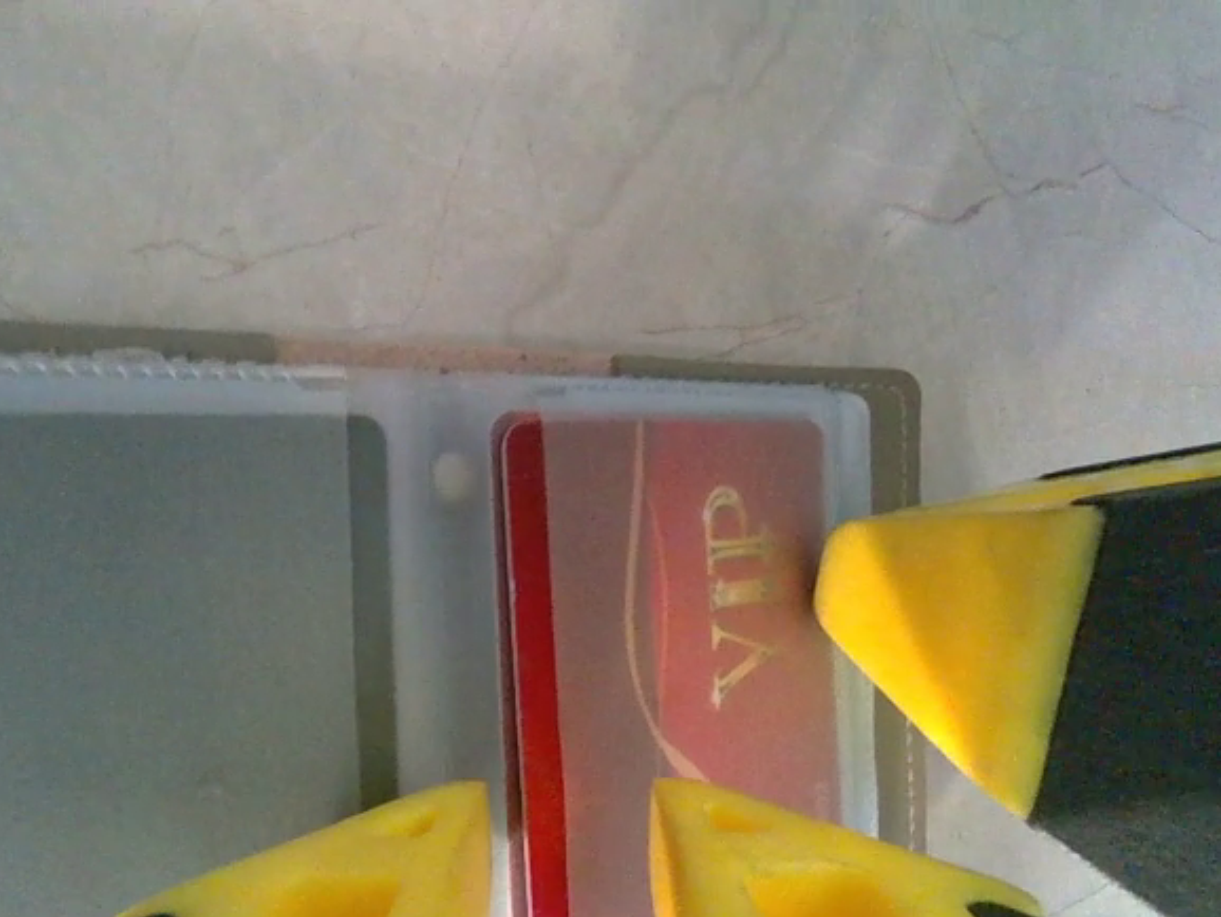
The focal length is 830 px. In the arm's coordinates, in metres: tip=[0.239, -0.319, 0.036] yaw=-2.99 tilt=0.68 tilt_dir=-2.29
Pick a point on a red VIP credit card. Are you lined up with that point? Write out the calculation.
Red VIP credit card: pixel (662, 537)
Going straight down, the gripper lands at: (511, 786)
Offset right in the picture ≈ 0.022 m
Offset up in the picture ≈ 0.031 m
Picture right, in the arm's axes = (cos(yaw), sin(yaw)) = (cos(-2.99), sin(-2.99)) = (-0.989, -0.151)
Picture up, in the arm's axes = (-sin(yaw), cos(yaw)) = (0.151, -0.989)
Move = offset right × picture right + offset up × picture up = 0.022 × (-0.989, -0.151) + 0.031 × (0.151, -0.989) = (-0.017, -0.034) m
Goal = tip + move = (0.239, -0.319) + (-0.017, -0.034) = (0.222, -0.353) m
Length of the move = √((-0.017)² + (-0.034)²) = 0.038 m
Lined up (within 0.02 m)? 0.038 ≥ 0.02, so no
